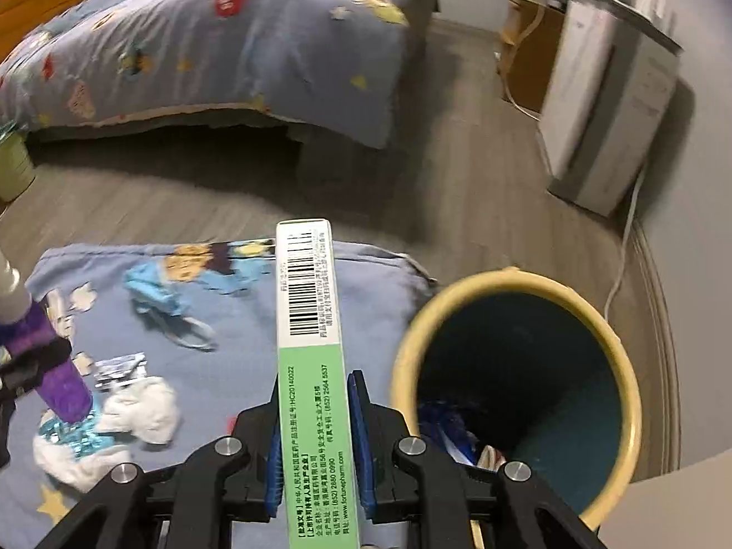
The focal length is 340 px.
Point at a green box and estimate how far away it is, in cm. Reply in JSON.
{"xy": [313, 409], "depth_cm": 8.7}
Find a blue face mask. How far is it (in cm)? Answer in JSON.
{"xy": [156, 296], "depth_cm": 30.3}
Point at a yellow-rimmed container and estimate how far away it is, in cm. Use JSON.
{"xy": [511, 341], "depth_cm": 34.4}
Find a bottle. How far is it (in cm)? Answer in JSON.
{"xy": [64, 392], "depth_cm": 15.6}
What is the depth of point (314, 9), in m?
0.439
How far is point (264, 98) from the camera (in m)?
0.576
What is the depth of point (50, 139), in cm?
101.5
